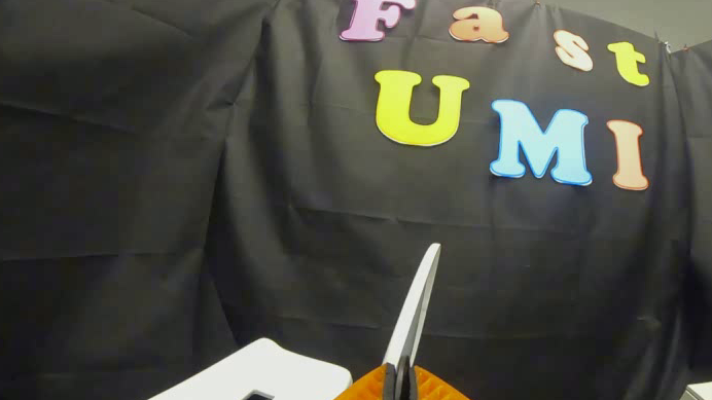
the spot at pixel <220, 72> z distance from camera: 39.8 inches
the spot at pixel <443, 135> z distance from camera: 41.2 inches
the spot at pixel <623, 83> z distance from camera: 38.2 inches
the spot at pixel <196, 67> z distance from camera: 35.7 inches
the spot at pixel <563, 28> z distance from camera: 41.6 inches
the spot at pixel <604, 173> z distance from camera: 36.8 inches
